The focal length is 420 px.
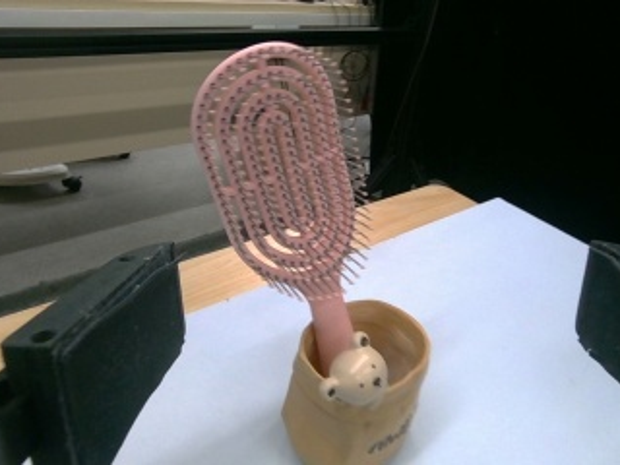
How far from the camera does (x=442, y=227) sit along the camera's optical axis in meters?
0.496

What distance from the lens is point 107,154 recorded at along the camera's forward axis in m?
1.300

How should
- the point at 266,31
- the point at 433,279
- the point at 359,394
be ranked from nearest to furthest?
1. the point at 359,394
2. the point at 433,279
3. the point at 266,31

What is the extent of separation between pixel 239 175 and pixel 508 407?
0.252m

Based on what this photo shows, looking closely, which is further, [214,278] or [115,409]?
[214,278]

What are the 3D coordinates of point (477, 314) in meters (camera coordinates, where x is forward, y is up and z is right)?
(0.373, -0.075, 0.153)

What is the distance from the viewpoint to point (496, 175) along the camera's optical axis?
1.337 m

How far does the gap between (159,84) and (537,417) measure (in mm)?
1301

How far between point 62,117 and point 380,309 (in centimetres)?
122.2

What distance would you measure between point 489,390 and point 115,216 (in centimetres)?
157.2

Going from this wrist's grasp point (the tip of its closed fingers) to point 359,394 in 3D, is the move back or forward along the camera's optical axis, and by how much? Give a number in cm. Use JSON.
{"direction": "forward", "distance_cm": 8.0}

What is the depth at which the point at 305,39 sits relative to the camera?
1.110 meters

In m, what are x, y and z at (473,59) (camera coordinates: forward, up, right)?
(1.298, 0.550, 0.519)

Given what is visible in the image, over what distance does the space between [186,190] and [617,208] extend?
1512mm

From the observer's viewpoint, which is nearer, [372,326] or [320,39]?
[372,326]

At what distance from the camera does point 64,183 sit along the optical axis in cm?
169.2

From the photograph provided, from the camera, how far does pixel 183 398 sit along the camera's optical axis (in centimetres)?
29.2

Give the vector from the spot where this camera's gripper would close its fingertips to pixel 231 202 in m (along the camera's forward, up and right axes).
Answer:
(0.088, 0.022, -0.053)

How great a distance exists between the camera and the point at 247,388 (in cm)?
30.0

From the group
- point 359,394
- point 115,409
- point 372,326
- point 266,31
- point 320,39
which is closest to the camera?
point 115,409

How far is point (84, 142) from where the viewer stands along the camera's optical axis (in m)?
1.248

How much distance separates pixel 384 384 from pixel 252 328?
0.172 meters

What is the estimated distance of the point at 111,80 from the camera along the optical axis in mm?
1206

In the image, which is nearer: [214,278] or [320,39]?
[214,278]

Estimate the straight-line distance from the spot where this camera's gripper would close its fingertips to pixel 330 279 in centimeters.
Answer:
10.5

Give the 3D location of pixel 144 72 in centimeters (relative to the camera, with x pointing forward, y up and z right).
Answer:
(124.3, 46.3, -47.7)

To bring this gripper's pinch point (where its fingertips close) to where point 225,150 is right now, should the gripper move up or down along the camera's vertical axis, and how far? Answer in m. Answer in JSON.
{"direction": "up", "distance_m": 0.044}
